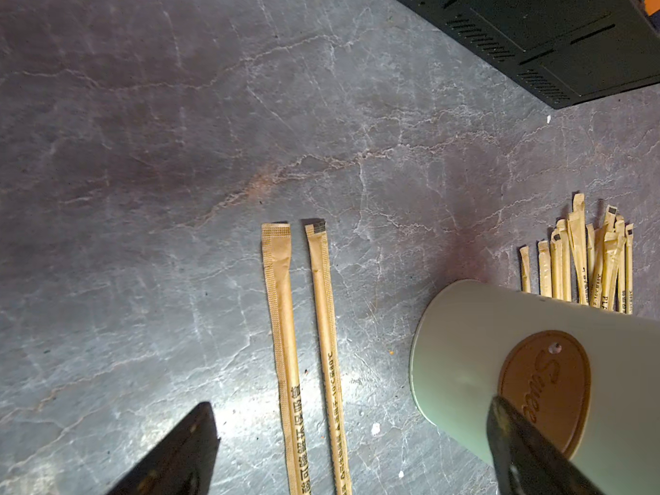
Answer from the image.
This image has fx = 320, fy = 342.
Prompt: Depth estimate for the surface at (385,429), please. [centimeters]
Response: 21.9 cm.

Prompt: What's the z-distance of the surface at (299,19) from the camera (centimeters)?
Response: 16.8 cm.

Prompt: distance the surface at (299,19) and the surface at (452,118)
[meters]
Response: 0.122 m.

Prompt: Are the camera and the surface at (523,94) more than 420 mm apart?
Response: No.

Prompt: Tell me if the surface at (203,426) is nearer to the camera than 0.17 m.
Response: Yes.

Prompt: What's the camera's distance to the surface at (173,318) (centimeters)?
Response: 15.5 cm.

